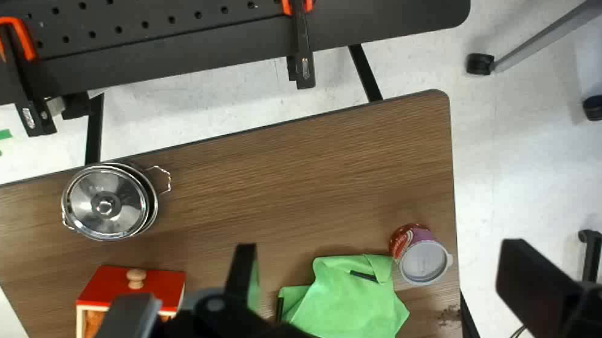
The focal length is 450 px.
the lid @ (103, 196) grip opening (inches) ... 3.7
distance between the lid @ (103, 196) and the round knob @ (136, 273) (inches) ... 4.0
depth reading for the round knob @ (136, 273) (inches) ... 21.5
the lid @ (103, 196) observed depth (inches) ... 20.4
